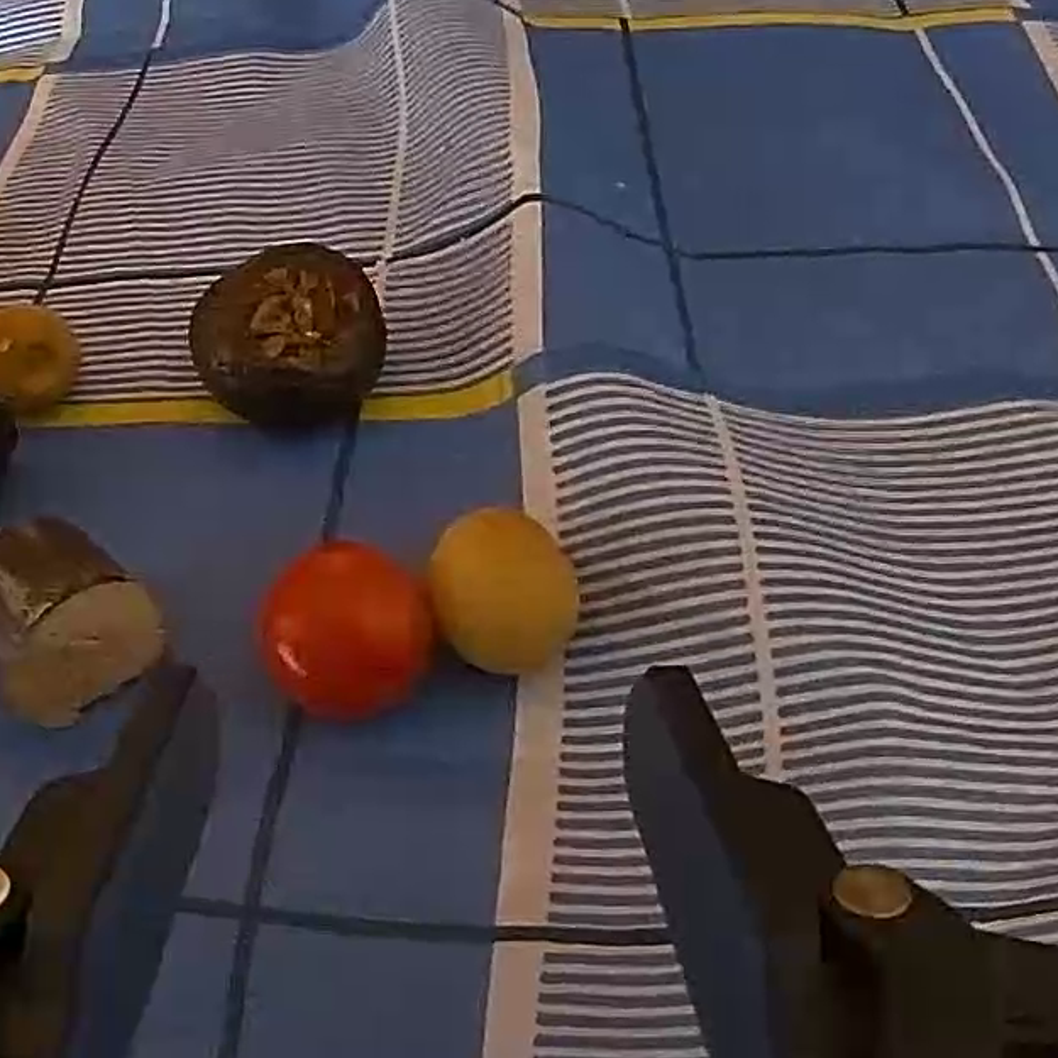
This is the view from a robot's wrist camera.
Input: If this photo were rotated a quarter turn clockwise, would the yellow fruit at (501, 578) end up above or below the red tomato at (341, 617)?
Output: Below
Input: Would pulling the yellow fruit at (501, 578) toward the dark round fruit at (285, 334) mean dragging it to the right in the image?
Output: No
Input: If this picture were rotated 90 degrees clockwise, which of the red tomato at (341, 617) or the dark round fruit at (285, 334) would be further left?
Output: The red tomato
